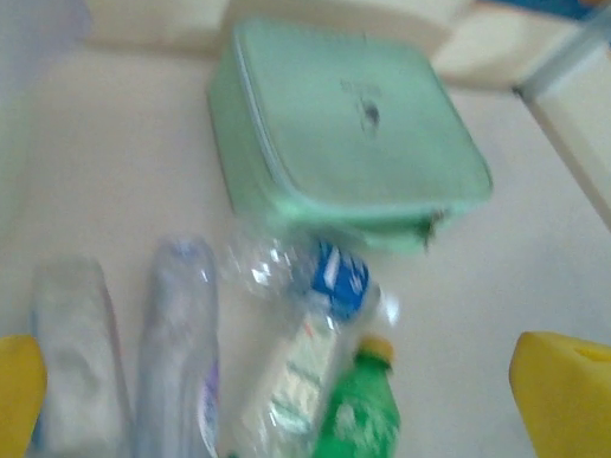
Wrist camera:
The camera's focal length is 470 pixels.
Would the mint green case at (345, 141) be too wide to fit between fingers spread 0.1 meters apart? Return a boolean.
True
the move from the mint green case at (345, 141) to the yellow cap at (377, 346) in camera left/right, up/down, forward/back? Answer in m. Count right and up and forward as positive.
0.018, -0.169, -0.050
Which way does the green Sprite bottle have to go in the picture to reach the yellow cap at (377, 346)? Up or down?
up
